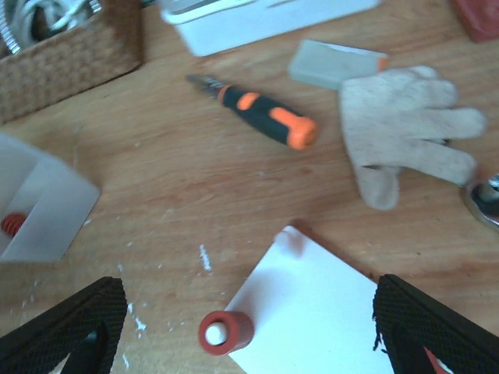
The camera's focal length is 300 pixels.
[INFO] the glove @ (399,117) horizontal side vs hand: right
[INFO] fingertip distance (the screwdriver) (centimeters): 23.5
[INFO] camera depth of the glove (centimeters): 28.7
